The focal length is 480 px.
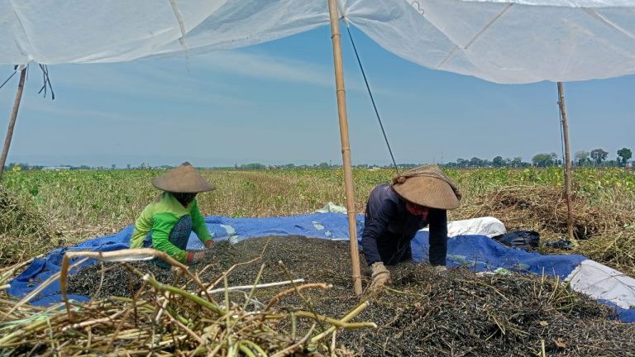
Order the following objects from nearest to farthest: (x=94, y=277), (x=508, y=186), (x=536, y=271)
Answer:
(x=94, y=277) < (x=536, y=271) < (x=508, y=186)

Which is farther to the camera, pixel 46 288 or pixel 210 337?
pixel 46 288

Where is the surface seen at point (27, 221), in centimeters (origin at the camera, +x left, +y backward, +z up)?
(291, -486, -43)

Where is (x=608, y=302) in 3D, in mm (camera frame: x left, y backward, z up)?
(-1862, -3105, -792)

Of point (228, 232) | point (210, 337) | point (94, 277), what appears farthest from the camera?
point (228, 232)

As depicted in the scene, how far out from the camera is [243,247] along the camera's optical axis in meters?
4.22

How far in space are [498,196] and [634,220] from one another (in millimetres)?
1717

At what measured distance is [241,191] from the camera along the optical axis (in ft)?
34.5

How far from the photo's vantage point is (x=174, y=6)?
10.4 feet

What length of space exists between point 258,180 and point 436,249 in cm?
1450

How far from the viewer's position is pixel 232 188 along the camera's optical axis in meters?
11.5

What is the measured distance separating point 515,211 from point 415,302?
4.45 metres

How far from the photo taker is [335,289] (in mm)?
3082

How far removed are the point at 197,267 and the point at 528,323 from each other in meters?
2.36

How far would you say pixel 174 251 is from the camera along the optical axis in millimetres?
3559

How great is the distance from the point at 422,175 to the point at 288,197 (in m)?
6.19

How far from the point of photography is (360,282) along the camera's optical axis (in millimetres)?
2939

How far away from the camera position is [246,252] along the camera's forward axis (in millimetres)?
4078

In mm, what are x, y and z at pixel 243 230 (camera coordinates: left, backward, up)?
(804, -5270, -571)

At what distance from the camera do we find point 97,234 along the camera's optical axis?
5.68 m

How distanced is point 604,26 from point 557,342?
7.74 ft

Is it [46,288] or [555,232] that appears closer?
[46,288]
